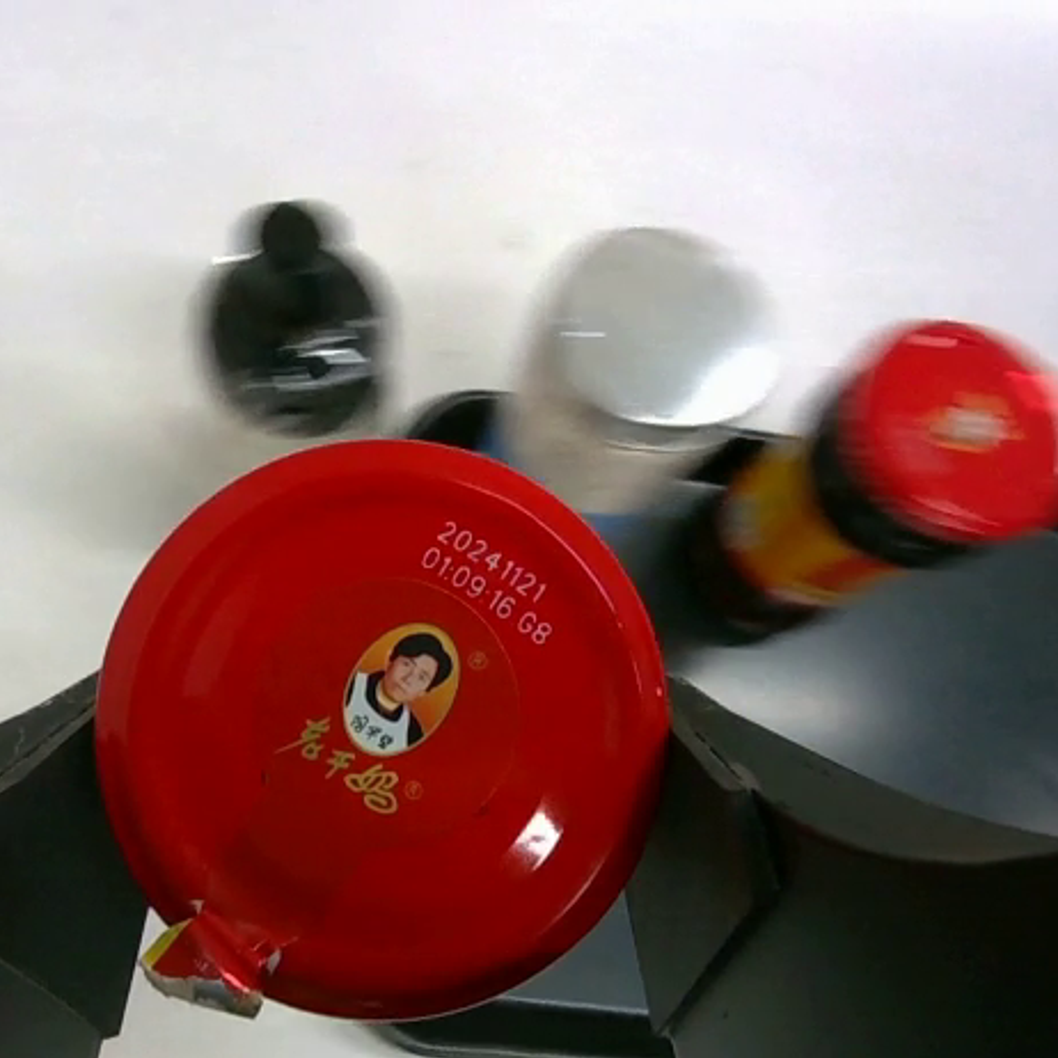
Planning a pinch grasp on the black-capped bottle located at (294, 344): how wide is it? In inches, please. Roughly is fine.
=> 2 in
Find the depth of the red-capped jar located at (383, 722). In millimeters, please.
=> 99 mm
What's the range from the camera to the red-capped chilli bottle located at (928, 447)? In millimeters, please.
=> 242 mm
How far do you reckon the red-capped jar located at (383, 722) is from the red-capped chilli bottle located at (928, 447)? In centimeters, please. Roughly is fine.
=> 21 cm
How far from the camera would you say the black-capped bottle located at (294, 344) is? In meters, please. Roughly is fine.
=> 0.25 m
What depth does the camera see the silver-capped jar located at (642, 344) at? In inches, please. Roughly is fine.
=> 9 in
